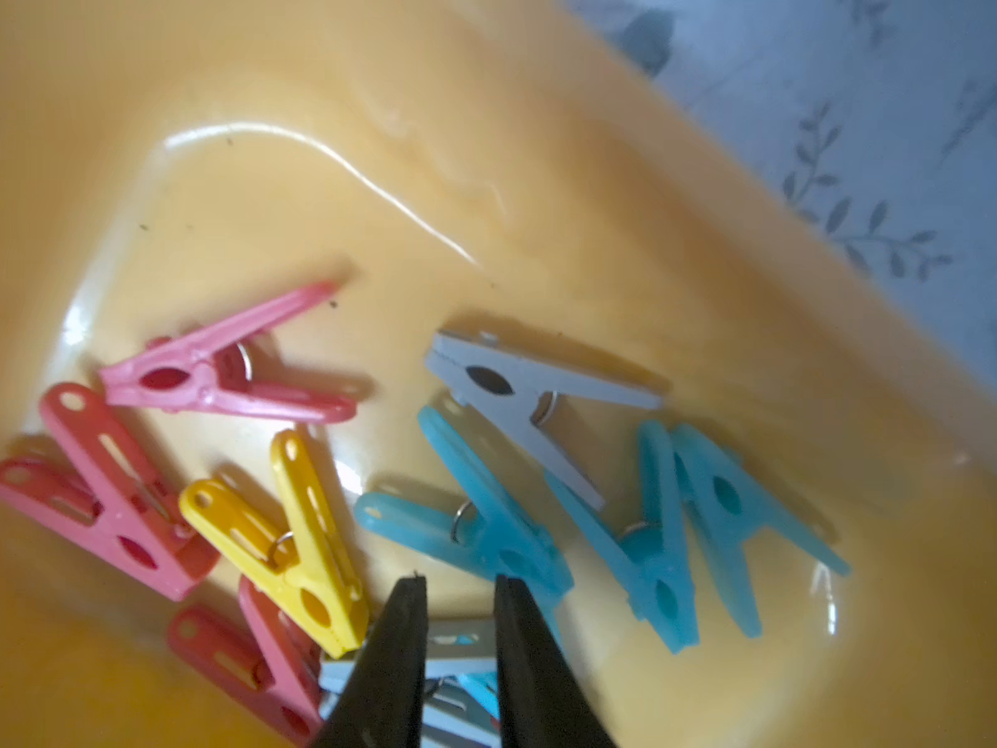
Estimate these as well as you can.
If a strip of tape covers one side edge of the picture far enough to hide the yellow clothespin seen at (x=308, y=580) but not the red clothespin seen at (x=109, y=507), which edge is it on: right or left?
right
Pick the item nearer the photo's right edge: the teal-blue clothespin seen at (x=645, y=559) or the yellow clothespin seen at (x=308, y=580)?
the teal-blue clothespin
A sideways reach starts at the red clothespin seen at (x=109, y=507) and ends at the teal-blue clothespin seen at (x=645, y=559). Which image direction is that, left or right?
right
